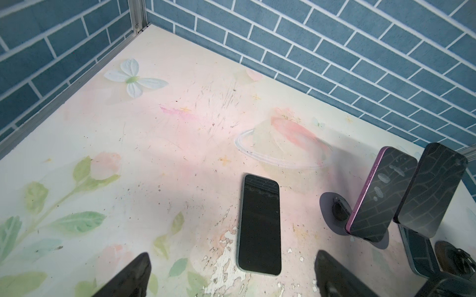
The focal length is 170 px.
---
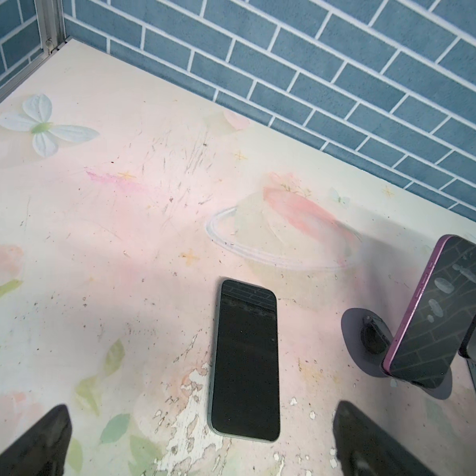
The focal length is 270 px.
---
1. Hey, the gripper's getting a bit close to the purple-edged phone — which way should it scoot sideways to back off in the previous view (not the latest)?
left
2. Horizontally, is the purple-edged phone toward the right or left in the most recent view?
right
